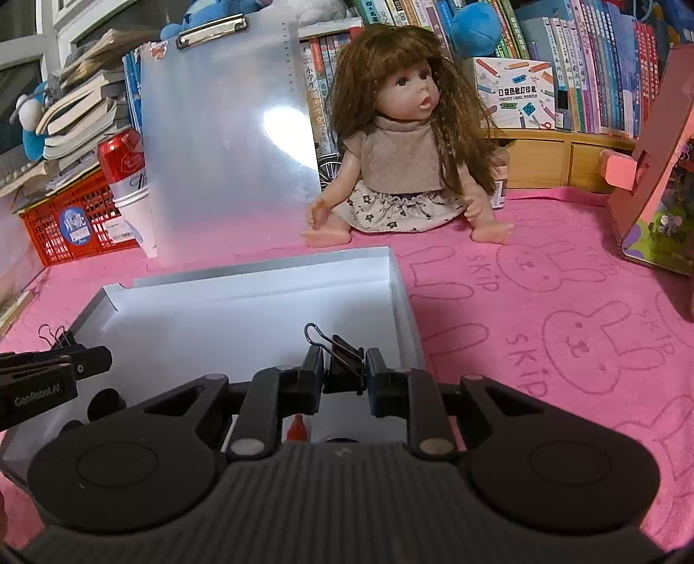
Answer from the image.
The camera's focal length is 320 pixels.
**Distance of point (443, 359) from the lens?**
0.198 m

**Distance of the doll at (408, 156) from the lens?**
0.313 m

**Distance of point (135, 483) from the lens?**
0.039 m

